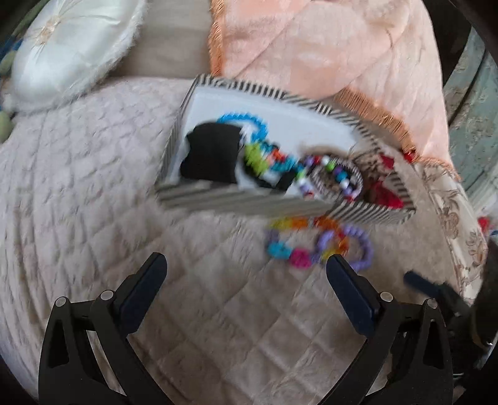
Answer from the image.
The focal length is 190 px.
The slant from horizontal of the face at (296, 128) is 3 deg.
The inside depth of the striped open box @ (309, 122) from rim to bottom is 32 millimeters.
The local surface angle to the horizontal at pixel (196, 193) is 87 deg.
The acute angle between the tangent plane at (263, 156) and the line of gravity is 67 deg.
